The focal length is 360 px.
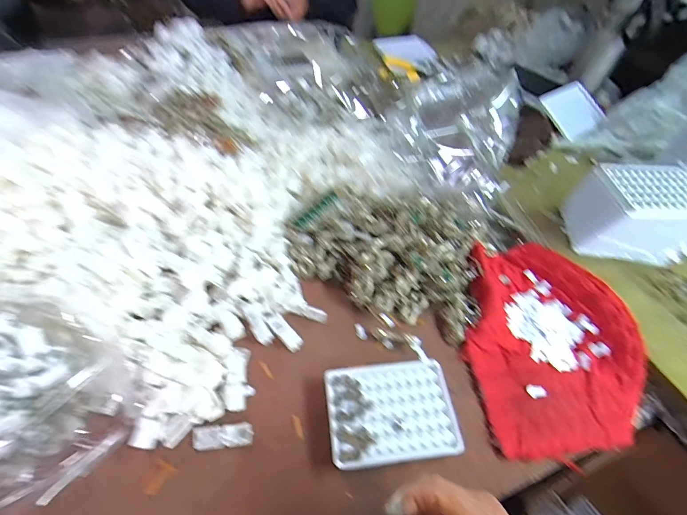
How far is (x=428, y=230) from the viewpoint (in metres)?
0.528

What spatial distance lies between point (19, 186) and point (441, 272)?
21.93 inches

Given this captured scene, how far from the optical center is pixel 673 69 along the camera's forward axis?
77.8 cm

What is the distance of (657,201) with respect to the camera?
45.8 cm

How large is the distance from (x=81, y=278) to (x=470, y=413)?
1.550 ft

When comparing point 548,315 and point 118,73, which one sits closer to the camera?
point 548,315

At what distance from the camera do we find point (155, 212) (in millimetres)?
513

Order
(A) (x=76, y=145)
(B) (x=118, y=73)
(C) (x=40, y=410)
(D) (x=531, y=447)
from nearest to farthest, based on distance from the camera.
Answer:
(C) (x=40, y=410), (D) (x=531, y=447), (A) (x=76, y=145), (B) (x=118, y=73)

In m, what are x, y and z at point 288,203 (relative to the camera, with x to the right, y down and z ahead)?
(-0.084, -0.082, 0.543)

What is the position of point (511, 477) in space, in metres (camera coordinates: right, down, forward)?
(0.174, 0.227, 0.367)

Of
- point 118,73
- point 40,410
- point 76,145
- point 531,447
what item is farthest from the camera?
point 118,73

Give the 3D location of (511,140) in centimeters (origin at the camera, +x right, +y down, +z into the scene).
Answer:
(25.8, -17.9, 54.6)

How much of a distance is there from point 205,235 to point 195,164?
0.390ft

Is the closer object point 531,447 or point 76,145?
point 531,447

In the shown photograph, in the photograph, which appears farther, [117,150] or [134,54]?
[134,54]

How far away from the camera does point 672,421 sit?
16.56 inches

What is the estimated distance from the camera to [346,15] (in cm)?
114.4

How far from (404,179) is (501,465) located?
432 millimetres

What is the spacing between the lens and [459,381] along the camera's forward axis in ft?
1.405

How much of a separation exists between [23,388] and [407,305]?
1.355ft

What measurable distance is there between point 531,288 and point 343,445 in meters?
0.334

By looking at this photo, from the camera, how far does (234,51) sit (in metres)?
0.896

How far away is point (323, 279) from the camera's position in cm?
50.2
